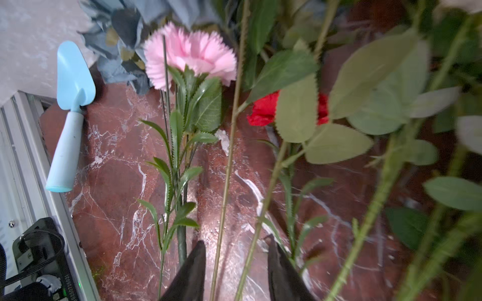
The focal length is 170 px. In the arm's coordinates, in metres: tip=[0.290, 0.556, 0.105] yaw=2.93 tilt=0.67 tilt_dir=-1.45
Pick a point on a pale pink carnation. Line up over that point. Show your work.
Pale pink carnation: pixel (190, 59)
Going straight down, the gripper lands at: (256, 217)
Offset right in the image ≈ -0.035 m
Offset up in the image ≈ 0.113 m
Image right, in the arm's axes = (cos(yaw), sin(yaw)) = (cos(2.93), sin(2.93)) = (-0.978, 0.210)
Image up, in the arm's axes = (-sin(yaw), cos(yaw)) = (-0.210, -0.978)
Move = offset right × image right + offset up × image up = -0.035 × (-0.978, 0.210) + 0.113 × (-0.210, -0.978) = (0.011, -0.118) m
New position = tip + move = (0.290, 0.556) + (0.011, -0.118) = (0.301, 0.438) m
Length of the move = √(0.011² + (-0.118)²) = 0.119 m
Already lined up (within 0.02 m)? 0.119 ≥ 0.02, so no
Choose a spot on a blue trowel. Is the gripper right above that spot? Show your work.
Blue trowel: pixel (73, 103)
Going straight down, the gripper lands at: (256, 217)
Offset right in the image ≈ -0.260 m
Offset up in the image ≈ 0.134 m
Image right, in the arm's axes = (cos(yaw), sin(yaw)) = (cos(2.93), sin(2.93)) = (-0.978, 0.210)
Image up, in the arm's axes = (-sin(yaw), cos(yaw)) = (-0.210, -0.978)
Move = offset right × image right + offset up × image up = -0.260 × (-0.978, 0.210) + 0.134 × (-0.210, -0.978) = (0.226, -0.186) m
New position = tip + move = (0.290, 0.556) + (0.226, -0.186) = (0.516, 0.370) m
Length of the move = √(0.226² + (-0.186)²) = 0.293 m
Lined up (within 0.02 m)? 0.293 ≥ 0.02, so no
